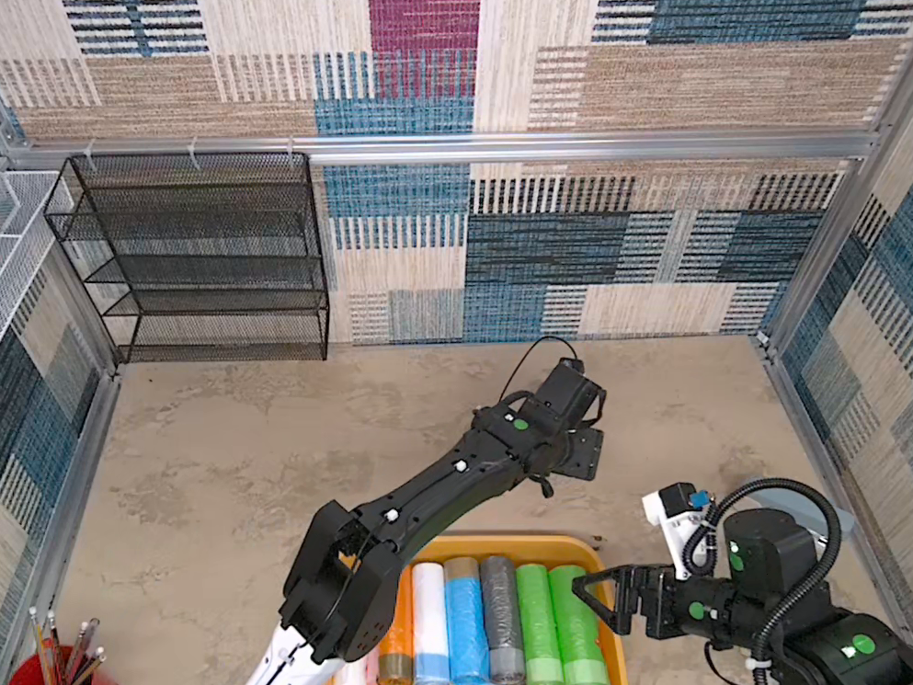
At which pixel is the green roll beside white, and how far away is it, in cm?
(542, 656), 80.6 cm
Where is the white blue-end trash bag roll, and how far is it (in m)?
(429, 591), 0.862 m
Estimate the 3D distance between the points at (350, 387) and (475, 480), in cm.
54.2
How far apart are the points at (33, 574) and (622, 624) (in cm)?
84.1
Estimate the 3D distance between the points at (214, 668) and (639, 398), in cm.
77.0
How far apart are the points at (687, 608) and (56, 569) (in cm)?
84.9
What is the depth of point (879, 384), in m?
1.00
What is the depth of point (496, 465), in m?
0.70
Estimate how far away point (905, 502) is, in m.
0.96
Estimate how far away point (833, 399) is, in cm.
111.7
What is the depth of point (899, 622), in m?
0.96
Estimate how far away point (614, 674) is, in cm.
81.7
